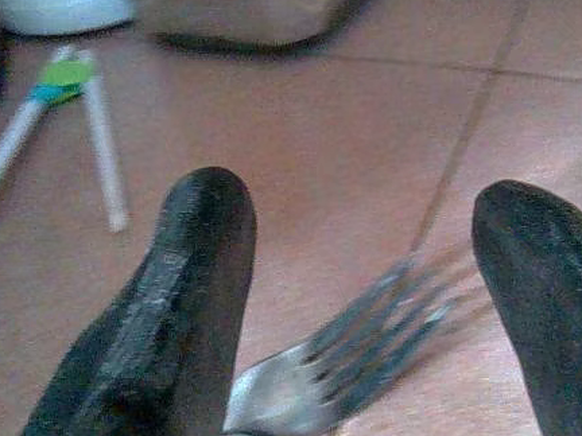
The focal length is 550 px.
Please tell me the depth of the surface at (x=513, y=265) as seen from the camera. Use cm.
8.6

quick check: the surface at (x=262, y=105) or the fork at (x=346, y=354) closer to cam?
fork at (x=346, y=354)

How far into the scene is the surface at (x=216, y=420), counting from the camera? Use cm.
7.8

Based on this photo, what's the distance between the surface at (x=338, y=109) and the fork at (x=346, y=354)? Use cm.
11.3

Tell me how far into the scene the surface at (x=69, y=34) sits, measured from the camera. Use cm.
31.8

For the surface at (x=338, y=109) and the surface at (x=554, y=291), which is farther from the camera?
surface at (x=338, y=109)

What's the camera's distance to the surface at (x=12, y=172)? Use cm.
23.0

